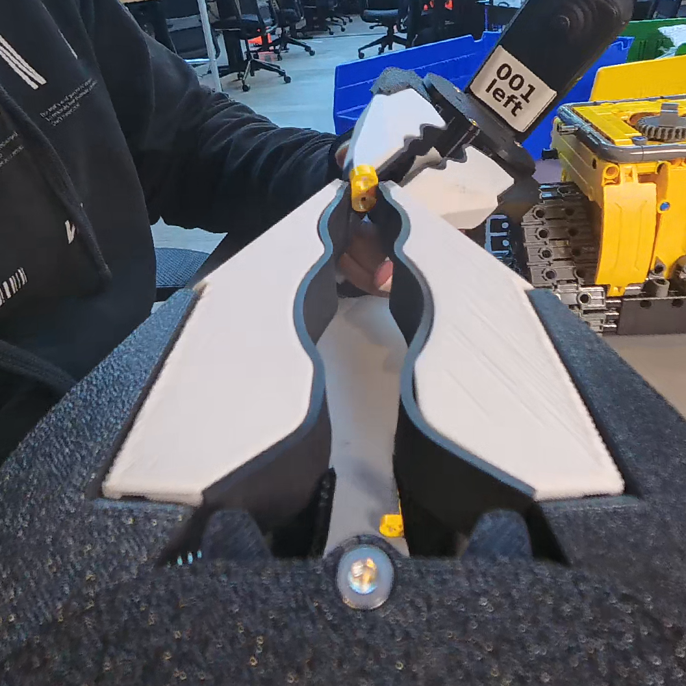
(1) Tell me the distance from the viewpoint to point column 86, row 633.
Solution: Looking through the camera, point column 86, row 633 is about 5.5 centimeters away.
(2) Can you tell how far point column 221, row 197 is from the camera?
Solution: The depth of point column 221, row 197 is 41.0 centimeters.
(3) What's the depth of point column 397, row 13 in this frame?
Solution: Point column 397, row 13 has a depth from the camera of 389.4 centimeters.
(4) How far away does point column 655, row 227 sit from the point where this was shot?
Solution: In camera coordinates, point column 655, row 227 has a depth of 23.5 centimeters.
